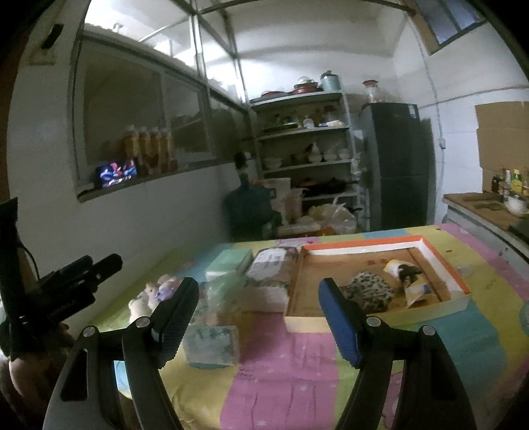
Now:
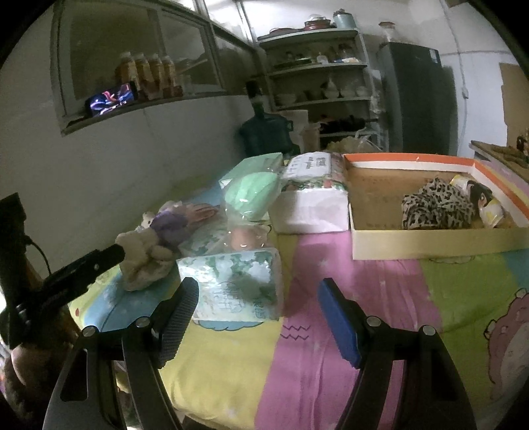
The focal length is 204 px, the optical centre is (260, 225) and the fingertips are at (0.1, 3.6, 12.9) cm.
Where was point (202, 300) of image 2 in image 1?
[192, 350]
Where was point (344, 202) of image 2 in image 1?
[284, 296]
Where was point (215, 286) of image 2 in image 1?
[200, 344]
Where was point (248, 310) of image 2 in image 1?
[218, 358]
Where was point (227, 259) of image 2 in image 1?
[207, 330]
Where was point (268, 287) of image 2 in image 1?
[229, 348]
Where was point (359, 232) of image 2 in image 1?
[289, 318]
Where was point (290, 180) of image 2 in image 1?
[251, 278]
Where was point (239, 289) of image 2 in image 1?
[213, 347]
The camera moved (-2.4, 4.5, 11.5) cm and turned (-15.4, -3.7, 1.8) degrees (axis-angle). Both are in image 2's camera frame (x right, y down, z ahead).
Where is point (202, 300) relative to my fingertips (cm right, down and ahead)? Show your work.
Match in image 1: (192, 350)
Lens distortion: too large to triangulate
Estimated depth: about 14.1 cm
Right of the camera: about -4.3 cm
Down from the camera: about 5.6 cm
Offset = (right, down, depth) - fingertips = (-4.3, 5.6, 14.1) - (0.1, 3.6, 12.9) = (-4.4, 2.0, 1.2) cm
Between the fingers? no
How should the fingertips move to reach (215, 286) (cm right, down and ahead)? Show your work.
Match in image 1: (200, 344)
Lens distortion: too large to triangulate
Estimated depth: about 13.7 cm
Right of the camera: about -3.1 cm
Down from the camera: about 4.3 cm
Offset = (right, down, depth) - fingertips = (-3.1, 4.3, 13.7) - (0.1, 3.6, 12.9) = (-3.2, 0.7, 0.8) cm
Between the fingers? maybe
